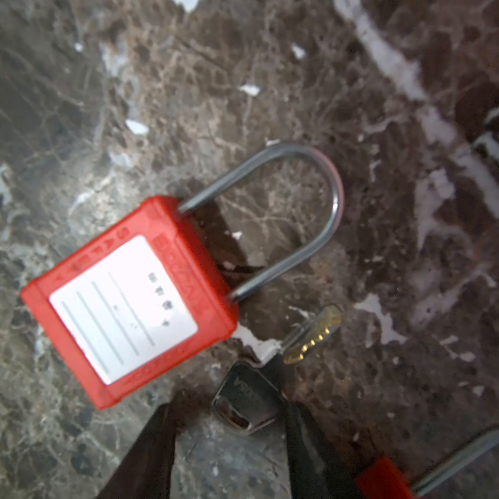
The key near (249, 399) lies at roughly 4in from the camera.
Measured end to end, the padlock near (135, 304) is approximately 4in.
